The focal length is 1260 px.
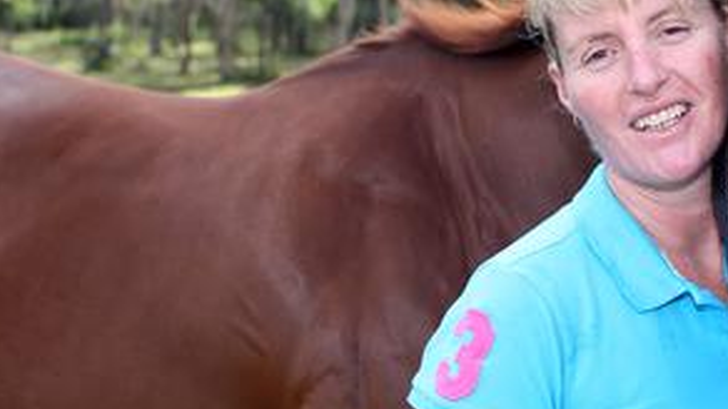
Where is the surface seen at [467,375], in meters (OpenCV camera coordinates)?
(0.10, 0.17, 1.24)

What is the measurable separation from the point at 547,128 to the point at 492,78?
15 centimetres

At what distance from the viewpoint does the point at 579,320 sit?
50.9 inches

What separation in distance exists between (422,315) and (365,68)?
55cm

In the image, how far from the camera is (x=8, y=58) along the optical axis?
109 inches

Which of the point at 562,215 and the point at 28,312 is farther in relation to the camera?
the point at 28,312

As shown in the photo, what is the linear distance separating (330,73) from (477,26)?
1.03 ft

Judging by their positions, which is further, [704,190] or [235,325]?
[235,325]

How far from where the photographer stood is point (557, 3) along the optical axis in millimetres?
1353

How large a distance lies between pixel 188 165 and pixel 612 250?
1.16 m

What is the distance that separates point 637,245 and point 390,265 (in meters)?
0.76

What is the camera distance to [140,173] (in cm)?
236

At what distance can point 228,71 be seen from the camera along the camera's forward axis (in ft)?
133

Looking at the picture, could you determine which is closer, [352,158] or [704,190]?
[704,190]

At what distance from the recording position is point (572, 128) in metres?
2.11

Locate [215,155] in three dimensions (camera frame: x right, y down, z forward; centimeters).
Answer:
(-27, -9, 233)

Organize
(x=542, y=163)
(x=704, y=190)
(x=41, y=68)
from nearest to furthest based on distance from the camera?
(x=704, y=190), (x=542, y=163), (x=41, y=68)

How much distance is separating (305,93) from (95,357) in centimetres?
62

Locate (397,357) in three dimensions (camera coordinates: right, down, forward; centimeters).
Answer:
(5, 25, 200)

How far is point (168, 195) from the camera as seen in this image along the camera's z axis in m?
2.29

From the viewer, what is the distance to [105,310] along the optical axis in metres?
2.25

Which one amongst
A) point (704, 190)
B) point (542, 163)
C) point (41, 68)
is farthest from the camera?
point (41, 68)

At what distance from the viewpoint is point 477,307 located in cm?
129
